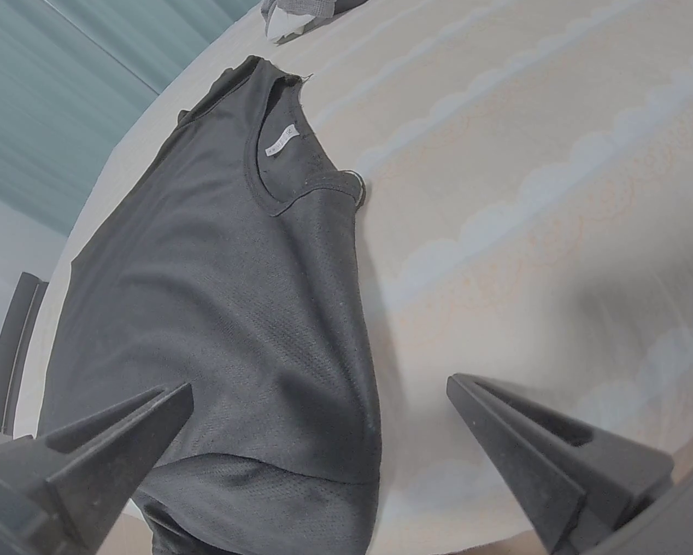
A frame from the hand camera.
distance from pixel 241,103 to pixel 380,415 in centimetres? No need to be exact. Reply in plain English.
Approximately 32 centimetres.

distance from pixel 69,258 to pixel 532,290 in centimetres? No need to be exact. Reply in plain English.
Approximately 94 centimetres.

distance from pixel 474,340 to pixel 371,274 in centimetres? No need to be exact. Reply in plain English.
Approximately 5 centimetres.

I wonder if pixel 69,258 is further away from the camera than pixel 380,415. Write 1 for yes and 0 for no.
1

What's the distance from my viewpoint to pixel 336,463 in centimetres? No need to be exact. Reply in plain English.
The camera is 9 centimetres from pixel 336,463.

